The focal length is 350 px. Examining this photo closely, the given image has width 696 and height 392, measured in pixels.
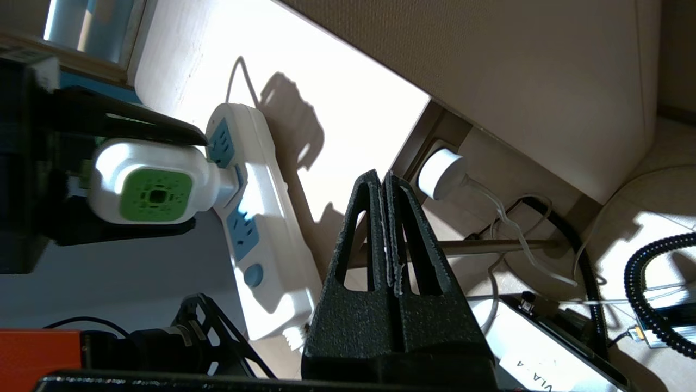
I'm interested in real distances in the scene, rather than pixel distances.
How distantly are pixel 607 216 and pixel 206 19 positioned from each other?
0.825m

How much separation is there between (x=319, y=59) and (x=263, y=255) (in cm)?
12.9

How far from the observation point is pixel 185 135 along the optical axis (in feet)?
0.714

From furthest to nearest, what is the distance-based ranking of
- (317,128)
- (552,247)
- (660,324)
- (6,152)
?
(552,247)
(660,324)
(317,128)
(6,152)

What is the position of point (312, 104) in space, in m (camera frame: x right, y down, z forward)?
(-0.024, -0.059, 0.228)

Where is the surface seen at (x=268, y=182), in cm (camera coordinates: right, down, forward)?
(-5.3, -0.9, 23.1)

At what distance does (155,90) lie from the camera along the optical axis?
413 mm

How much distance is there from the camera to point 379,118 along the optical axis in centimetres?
19.3

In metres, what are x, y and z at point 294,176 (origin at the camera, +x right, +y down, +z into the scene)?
(-0.038, -0.013, 0.242)

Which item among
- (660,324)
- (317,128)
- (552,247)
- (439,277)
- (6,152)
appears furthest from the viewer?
(552,247)

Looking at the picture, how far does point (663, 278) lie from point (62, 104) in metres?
0.929

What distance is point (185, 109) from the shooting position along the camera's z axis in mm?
358

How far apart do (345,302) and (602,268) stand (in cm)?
86.8

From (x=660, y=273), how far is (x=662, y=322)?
97mm

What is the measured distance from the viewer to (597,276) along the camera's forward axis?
74.8cm

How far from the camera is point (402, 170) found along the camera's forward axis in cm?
20.0

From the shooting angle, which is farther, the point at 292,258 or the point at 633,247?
the point at 633,247

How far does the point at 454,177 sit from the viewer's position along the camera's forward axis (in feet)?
0.729

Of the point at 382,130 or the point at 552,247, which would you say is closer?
the point at 382,130

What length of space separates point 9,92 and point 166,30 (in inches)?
10.72

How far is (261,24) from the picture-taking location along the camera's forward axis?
0.267m

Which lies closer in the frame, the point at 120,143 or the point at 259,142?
the point at 120,143

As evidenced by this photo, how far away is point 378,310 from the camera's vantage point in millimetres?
77
